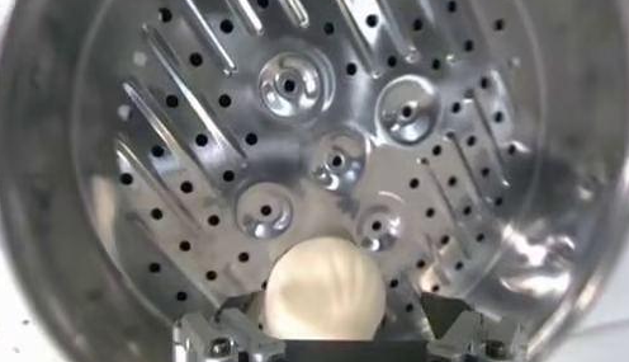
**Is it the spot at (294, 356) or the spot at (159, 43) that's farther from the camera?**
the spot at (159, 43)

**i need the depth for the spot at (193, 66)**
23.8 centimeters

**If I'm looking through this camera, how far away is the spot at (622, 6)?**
20.1 centimeters

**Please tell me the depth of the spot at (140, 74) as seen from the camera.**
23.1 centimeters

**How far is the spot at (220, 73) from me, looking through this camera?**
24.2 centimeters

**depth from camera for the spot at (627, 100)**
22.1 centimeters

